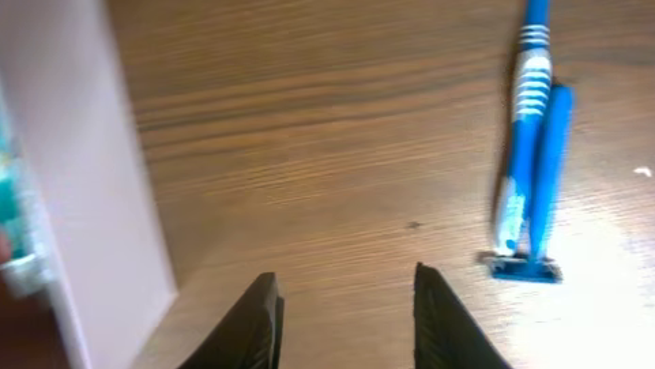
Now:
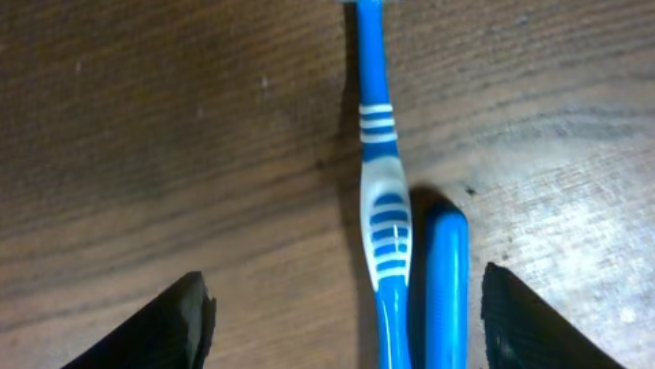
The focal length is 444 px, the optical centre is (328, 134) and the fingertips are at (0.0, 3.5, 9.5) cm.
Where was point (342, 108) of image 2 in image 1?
[512, 27]
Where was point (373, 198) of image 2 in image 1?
[529, 69]
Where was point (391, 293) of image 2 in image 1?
[530, 121]
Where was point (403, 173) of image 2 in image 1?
[549, 56]
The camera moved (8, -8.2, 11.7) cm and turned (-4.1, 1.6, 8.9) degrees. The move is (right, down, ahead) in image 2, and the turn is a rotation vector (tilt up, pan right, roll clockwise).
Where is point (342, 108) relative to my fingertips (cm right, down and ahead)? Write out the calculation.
In image 1: (512, 27)
Lens distortion: small
Corrected for the turn = (512, 27) rotated by (4.1, -1.6, -8.9) degrees = (480, -33)
Disparity in y = -33 - 108 = -141 px
Pixels from centre = -33 - 134 = -167 px
Depth = (focal length × move down - pixels from centre × move ahead) / disparity = (444 × (-8.2) - (-167) × 11.7) / (-141) = (-3640.8 - (-1953.9)) / (-141) = -1686.9 / (-141) = 12.0 cm
Right of the camera = (x - centre x) × depth / focal length = (342 - 328) × 12.0 / 444 = 0.4 cm
Down from the camera = (y - centre y) × depth / focal length = (108 - 134) × 12.0 / 444 = -0.7 cm
Offset = (right, down, depth) - fingertips = (0.4, -0.7, 12.0) - (0.0, 3.5, 9.5) = (0.4, -4.2, 2.5) cm
If I closed now, would that point be between the fingertips? no
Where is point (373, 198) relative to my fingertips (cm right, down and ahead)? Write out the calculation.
In image 1: (529, 69)
Lens distortion: small
Corrected for the turn = (529, 69) rotated by (4.1, -1.6, -8.9) degrees = (502, 8)
Disparity in y = 8 - 198 = -190 px
Pixels from centre = 8 - 134 = -126 px
Depth = (focal length × move down - pixels from centre × move ahead) / disparity = (444 × (-8.2) - (-126) × 11.7) / (-190) = (-3640.8 - (-1474.2)) / (-190) = -2166.6 / (-190) = 11.4 cm
Right of the camera = (x - centre x) × depth / focal length = (373 - 328) × 11.4 / 444 = 1.2 cm
Down from the camera = (y - centre y) × depth / focal length = (198 - 134) × 11.4 / 444 = 1.6 cm
Offset = (right, down, depth) - fingertips = (1.2, 1.6, 11.4) - (0.0, 3.5, 9.5) = (1.2, -1.9, 1.9) cm
If I closed now, would that point be between the fingertips? no
